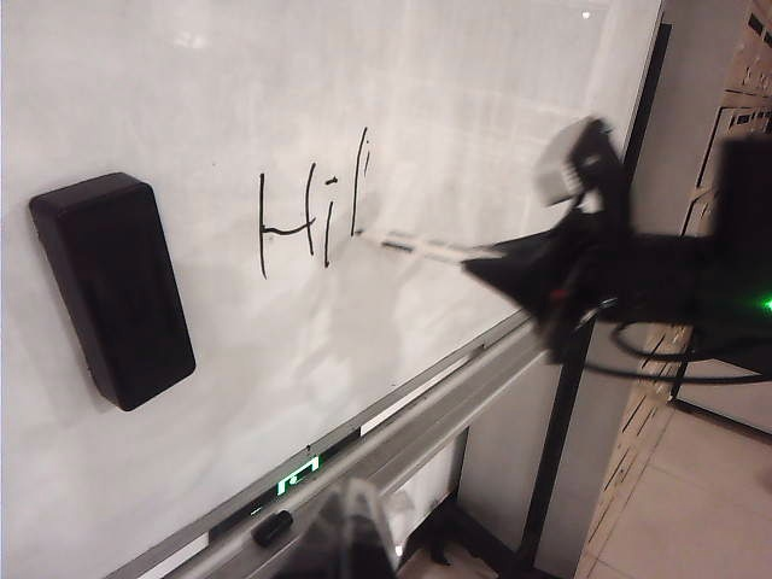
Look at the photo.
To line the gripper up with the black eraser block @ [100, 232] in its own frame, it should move 13.3 cm to the left and 2.3 cm down.
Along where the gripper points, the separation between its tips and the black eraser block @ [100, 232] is 17.7 cm.
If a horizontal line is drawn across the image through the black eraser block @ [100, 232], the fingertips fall below it.
